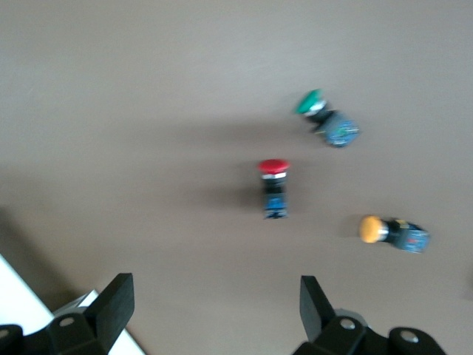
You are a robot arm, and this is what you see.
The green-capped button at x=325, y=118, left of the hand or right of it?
Right, no doubt.
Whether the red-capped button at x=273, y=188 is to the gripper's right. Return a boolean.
true
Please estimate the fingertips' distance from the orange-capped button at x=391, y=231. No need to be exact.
Roughly 323 millimeters.
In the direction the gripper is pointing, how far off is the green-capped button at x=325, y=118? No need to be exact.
Approximately 213 millimeters.
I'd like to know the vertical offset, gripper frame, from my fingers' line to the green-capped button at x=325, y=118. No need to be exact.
112 millimeters up in the tool frame.
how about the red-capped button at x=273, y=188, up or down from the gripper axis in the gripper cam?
Looks like up.
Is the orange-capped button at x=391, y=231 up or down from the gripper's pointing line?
It's down in the gripper's frame.
